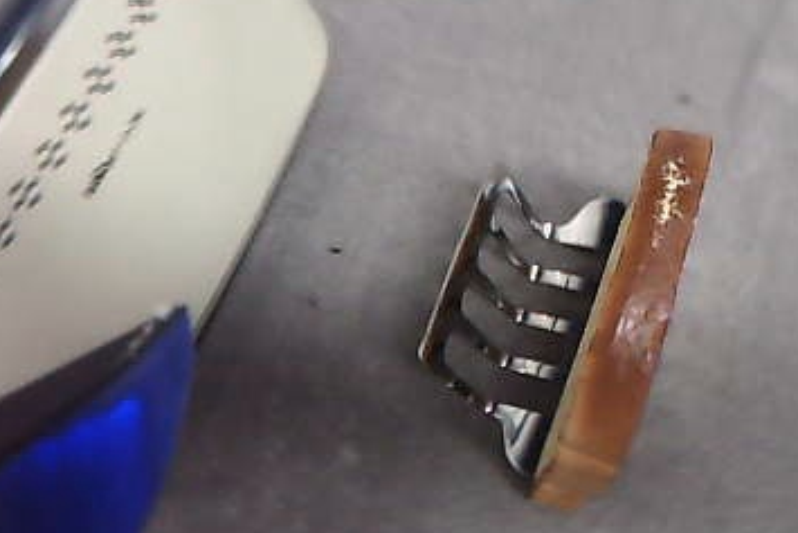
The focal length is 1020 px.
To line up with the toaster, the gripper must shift left.
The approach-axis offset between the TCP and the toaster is 7.0 inches.
